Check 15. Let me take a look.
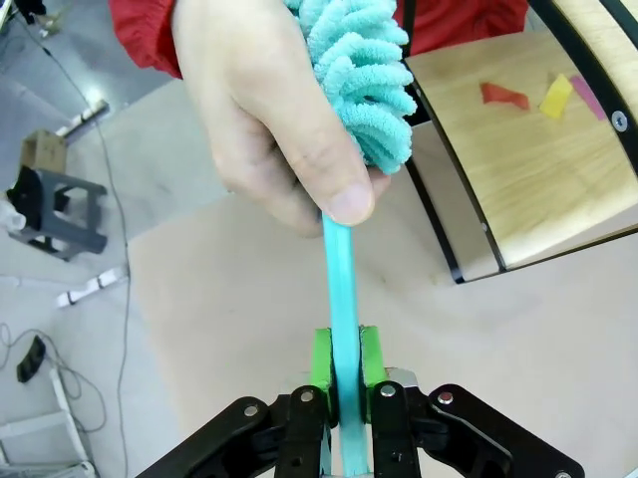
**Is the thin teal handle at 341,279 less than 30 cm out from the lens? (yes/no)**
yes

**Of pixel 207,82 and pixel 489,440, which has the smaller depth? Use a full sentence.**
Measured from the camera, the closer of pixel 207,82 and pixel 489,440 is pixel 489,440.

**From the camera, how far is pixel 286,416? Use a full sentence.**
The distance between the lens and pixel 286,416 is 9.7 cm.

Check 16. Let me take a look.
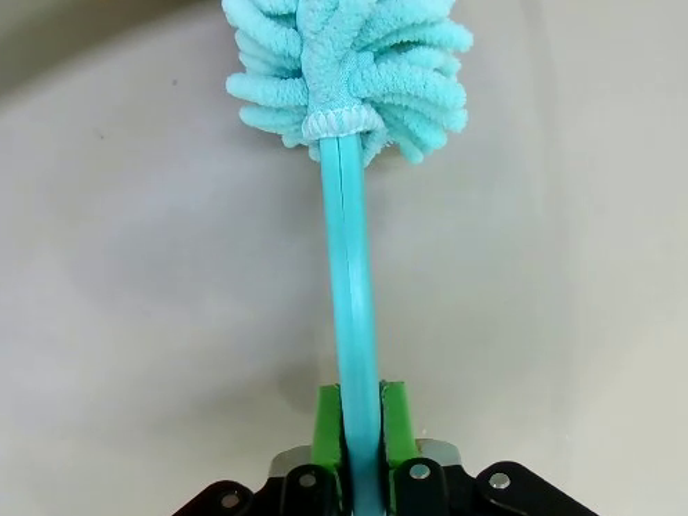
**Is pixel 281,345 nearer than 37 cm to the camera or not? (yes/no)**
yes

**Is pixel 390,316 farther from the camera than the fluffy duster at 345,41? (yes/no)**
yes

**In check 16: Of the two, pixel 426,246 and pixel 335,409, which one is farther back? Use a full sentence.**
In terms of distance to the camera, between pixel 426,246 and pixel 335,409 the larger belongs to pixel 426,246.

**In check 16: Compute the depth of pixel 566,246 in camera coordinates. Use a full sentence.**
Pixel 566,246 has a depth from the camera of 20.3 cm.

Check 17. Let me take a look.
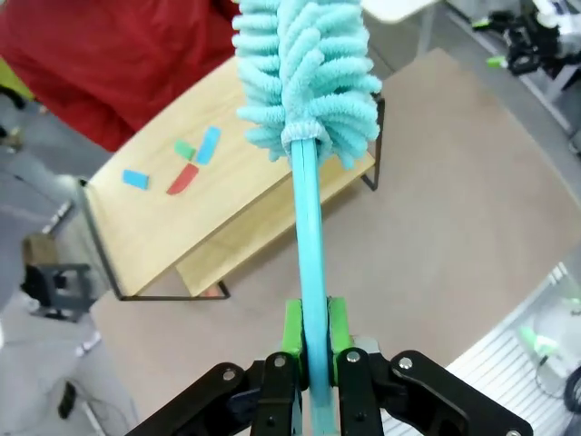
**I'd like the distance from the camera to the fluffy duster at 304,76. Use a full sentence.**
The range from the camera to the fluffy duster at 304,76 is 11.1 cm.

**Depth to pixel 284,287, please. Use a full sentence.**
The distance from the camera to pixel 284,287 is 69.2 cm.

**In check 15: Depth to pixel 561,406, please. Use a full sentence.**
Pixel 561,406 sits 36.0 cm from the camera.

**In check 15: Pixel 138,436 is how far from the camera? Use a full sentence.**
Pixel 138,436 sits 129.9 cm from the camera.

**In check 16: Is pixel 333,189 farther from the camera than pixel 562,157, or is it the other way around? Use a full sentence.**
Of the pair pixel 333,189 and pixel 562,157, the one farther out is pixel 562,157.

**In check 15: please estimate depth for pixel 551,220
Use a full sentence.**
Relative to the camera, pixel 551,220 sits at a depth of 24.7 cm.

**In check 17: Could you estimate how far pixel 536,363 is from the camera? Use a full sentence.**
The depth of pixel 536,363 is 64.7 cm.

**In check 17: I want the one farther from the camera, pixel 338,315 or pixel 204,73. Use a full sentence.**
Between pixel 338,315 and pixel 204,73, the greater distance from the camera belongs to pixel 204,73.

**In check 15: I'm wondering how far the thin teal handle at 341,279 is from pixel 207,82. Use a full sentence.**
The distance separating pixel 207,82 and the thin teal handle at 341,279 is roughly 8.7 cm.

